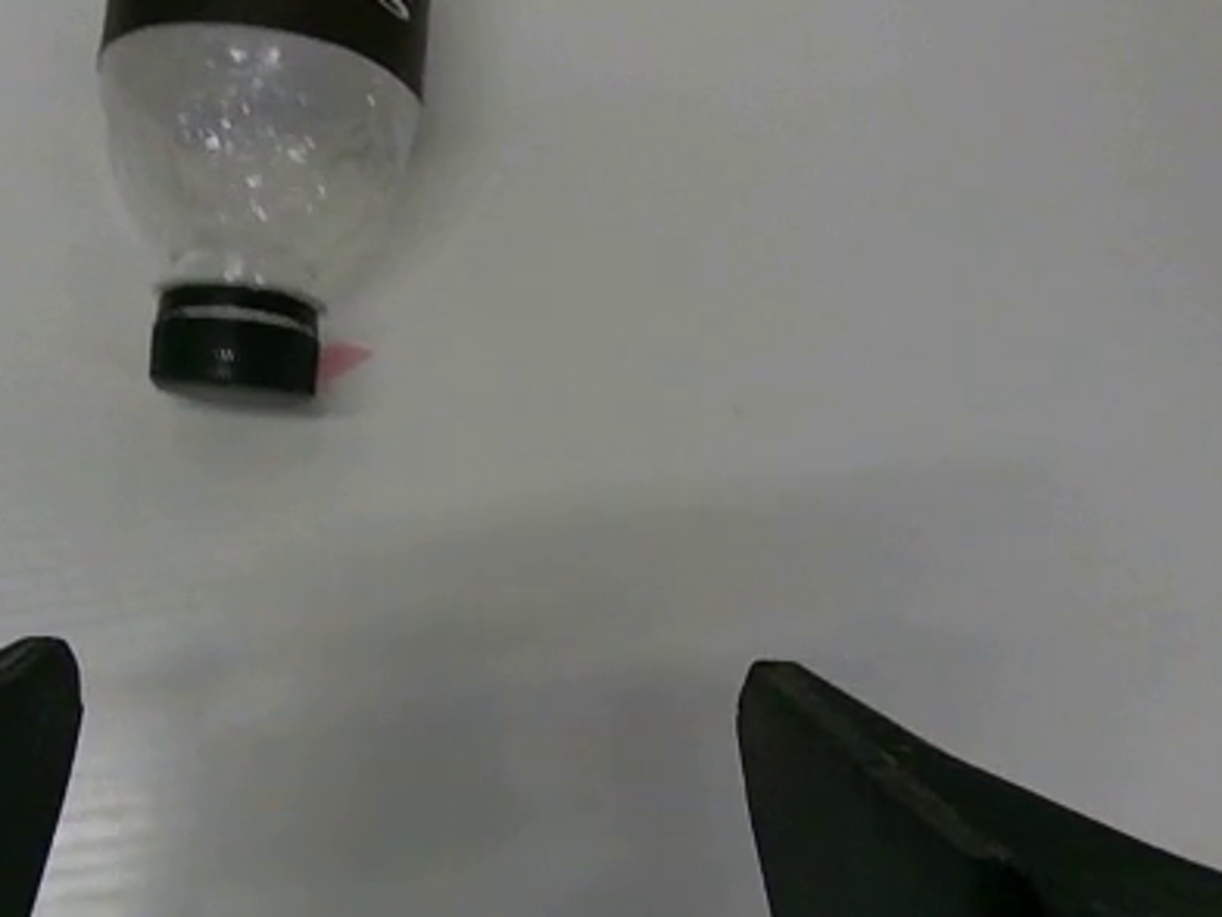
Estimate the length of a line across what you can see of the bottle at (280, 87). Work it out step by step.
True size ≈ 5.8 cm
Opposite edges: (99, 74), (423, 99)
Size in the image = √((423 - 99)² + (99 - 74)²) = 325 px
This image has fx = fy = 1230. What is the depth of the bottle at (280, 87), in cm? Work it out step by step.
Distance = focal length × true size / size in the image = 1230 × 5.8 / 325 = 22.0 cm
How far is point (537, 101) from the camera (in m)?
0.275
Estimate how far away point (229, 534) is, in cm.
25.3
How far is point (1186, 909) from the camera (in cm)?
7.4
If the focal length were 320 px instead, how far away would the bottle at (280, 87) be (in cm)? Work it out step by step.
Distance = focal length × true size / size in the image = 320 × 5.8 / 325 = 5.7 cm
